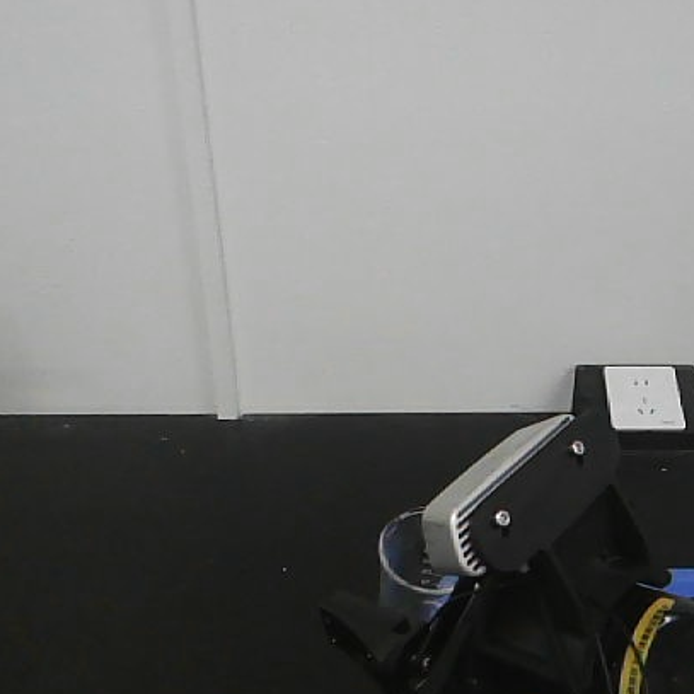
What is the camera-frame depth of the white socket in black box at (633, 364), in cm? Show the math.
Edge pixels: (575, 365), (691, 364)
True size: about 14.3 cm
Size in the image = sqrt((691 - 575)^2 + (365 - 364)^2) = 116 px
Focal length: about 840 px
Depth = focal length * true size / size in the image = 840 * 14.3 / 116 = 103.6 cm
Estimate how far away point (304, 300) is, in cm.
100.3
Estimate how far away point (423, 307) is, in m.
1.01
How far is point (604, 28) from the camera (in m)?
0.88
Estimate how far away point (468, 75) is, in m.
0.90
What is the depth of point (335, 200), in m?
0.95
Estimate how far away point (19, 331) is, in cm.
102.7
